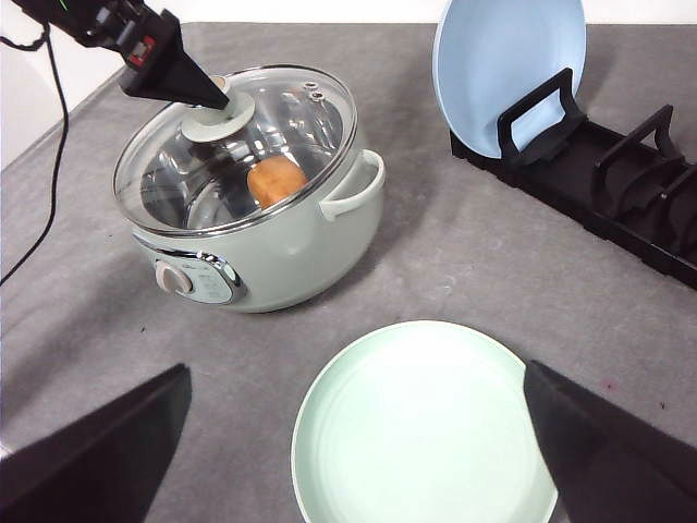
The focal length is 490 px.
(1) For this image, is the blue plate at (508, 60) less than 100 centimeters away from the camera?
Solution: yes
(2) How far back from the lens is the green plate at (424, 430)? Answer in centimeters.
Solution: 38.7 centimeters from the camera.
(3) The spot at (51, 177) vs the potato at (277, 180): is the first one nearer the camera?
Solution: no
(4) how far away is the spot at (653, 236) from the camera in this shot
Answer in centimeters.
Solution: Somewhere near 42.6 centimeters.
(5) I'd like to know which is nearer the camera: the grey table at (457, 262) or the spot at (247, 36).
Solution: The grey table at (457, 262) is closer to the camera.
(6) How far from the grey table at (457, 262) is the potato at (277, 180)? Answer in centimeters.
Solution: Close to 19.5 centimeters.
